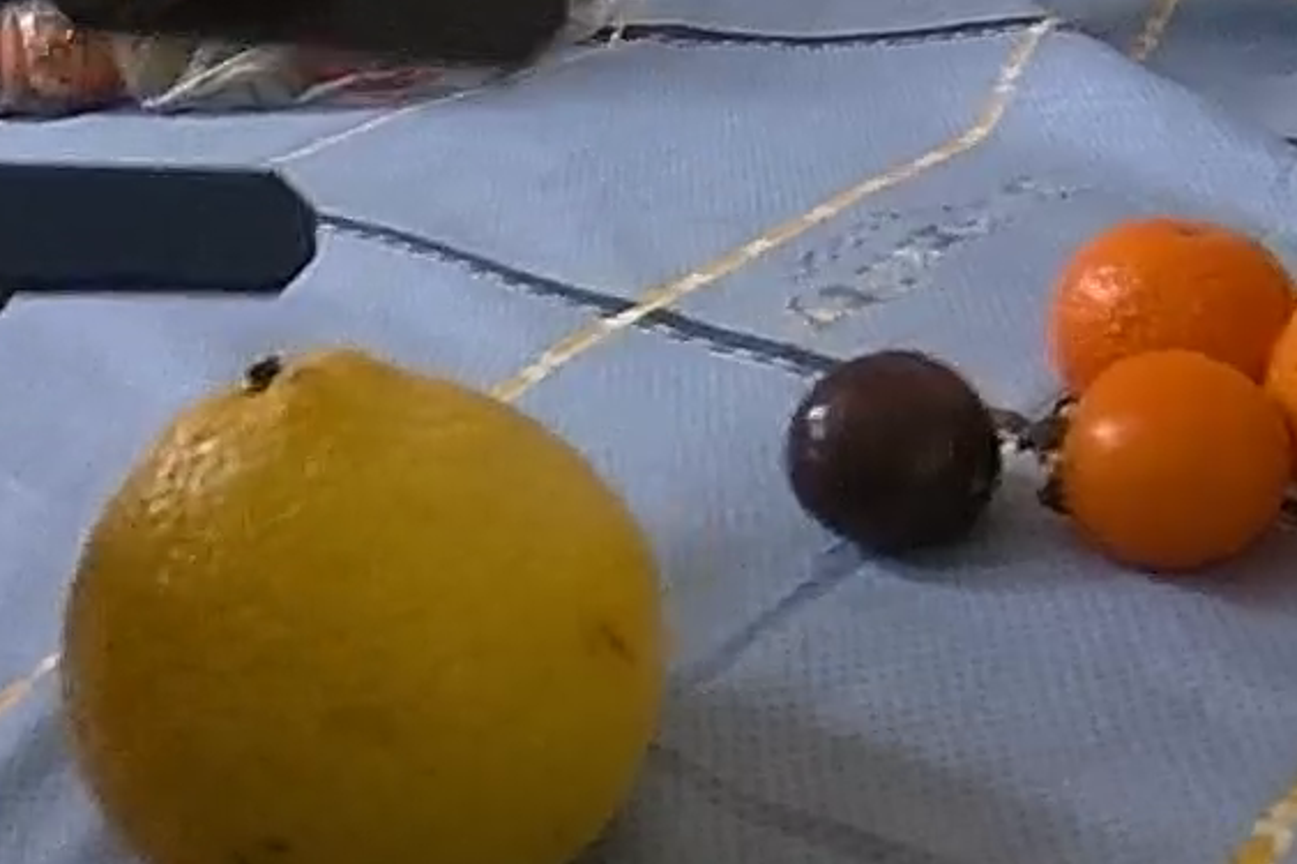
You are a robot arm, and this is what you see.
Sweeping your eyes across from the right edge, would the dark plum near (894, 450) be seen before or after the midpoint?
before
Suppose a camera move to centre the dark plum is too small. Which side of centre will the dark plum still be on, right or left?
right
